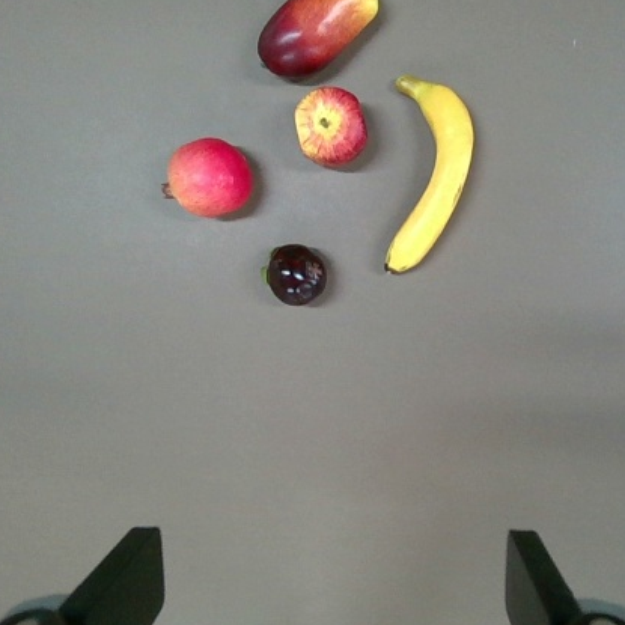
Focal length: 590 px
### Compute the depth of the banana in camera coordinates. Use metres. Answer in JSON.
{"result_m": 0.550}

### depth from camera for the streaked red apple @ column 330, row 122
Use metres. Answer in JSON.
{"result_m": 0.532}

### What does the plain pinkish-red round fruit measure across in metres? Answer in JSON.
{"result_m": 0.080}

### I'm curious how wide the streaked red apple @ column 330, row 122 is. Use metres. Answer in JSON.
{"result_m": 0.063}

